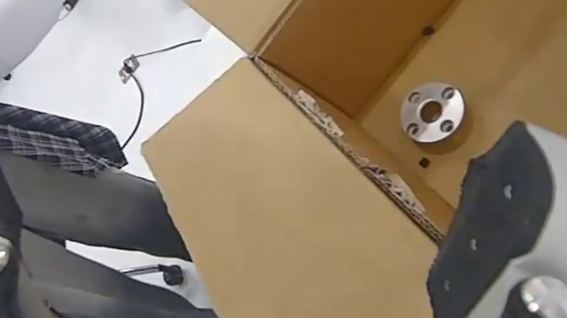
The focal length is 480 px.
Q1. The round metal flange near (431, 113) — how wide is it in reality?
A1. I'd put it at 5.6 cm.

